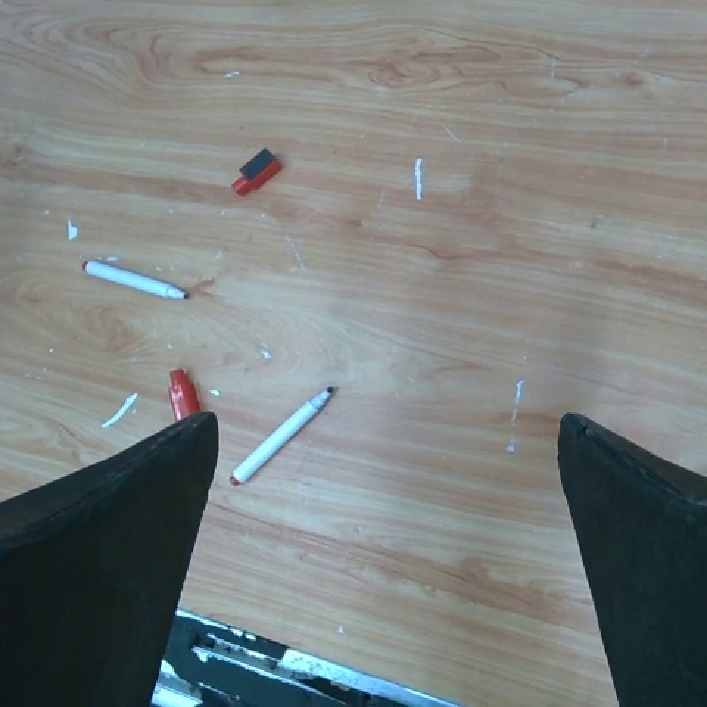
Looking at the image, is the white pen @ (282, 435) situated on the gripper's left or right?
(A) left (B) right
(A) left

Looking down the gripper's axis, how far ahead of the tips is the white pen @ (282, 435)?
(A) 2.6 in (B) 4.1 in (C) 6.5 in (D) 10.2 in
(B) 4.1 in

